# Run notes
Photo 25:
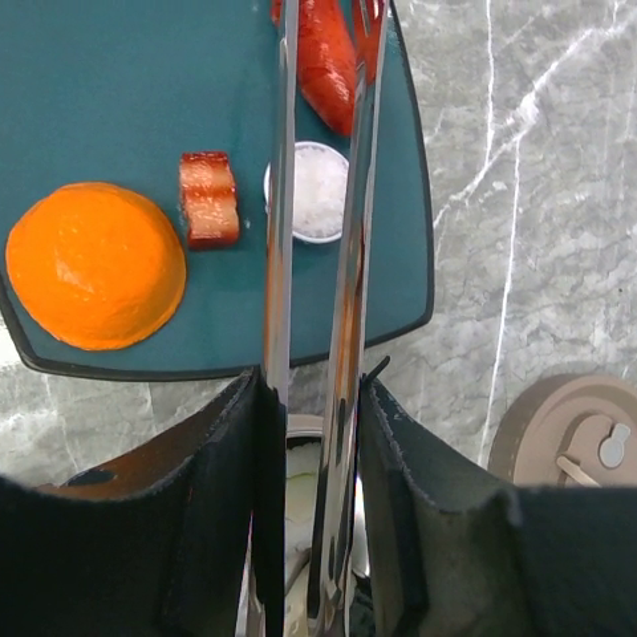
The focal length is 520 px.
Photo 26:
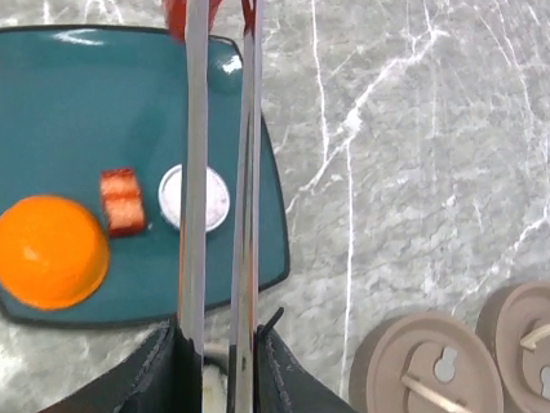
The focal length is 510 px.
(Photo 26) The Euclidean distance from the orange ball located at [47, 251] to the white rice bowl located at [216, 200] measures 99 millimetres.
